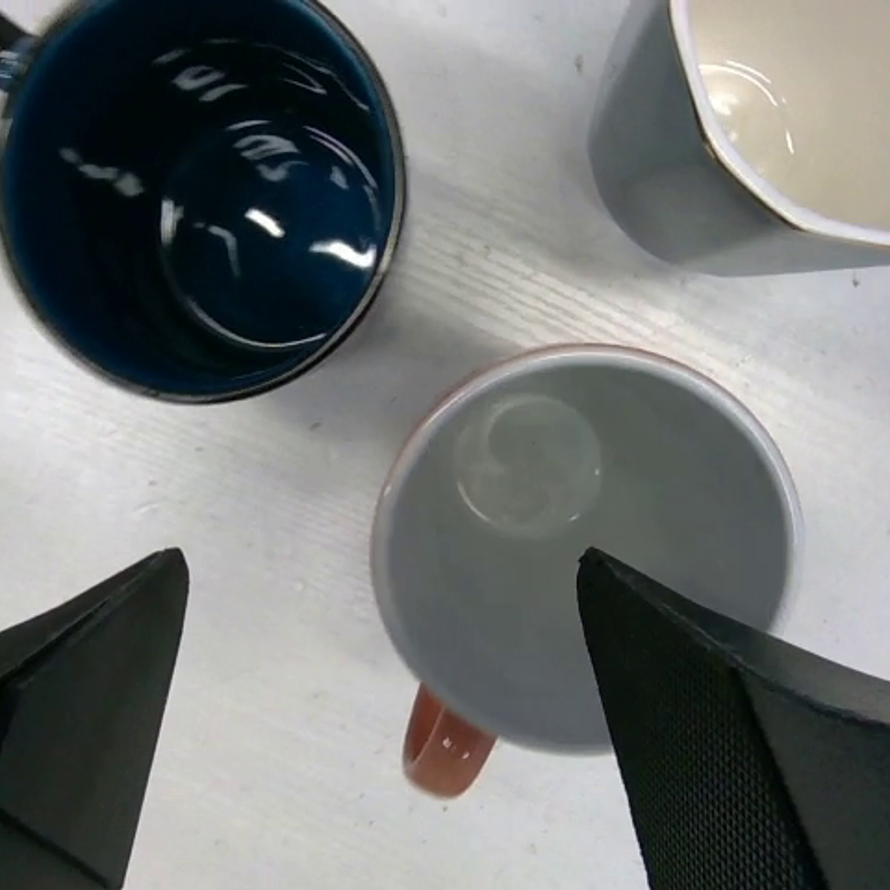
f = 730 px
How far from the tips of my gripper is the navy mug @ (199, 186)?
5.4 inches
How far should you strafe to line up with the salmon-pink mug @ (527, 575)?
1.9 inches to the right
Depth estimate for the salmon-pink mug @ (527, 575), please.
9.2 inches
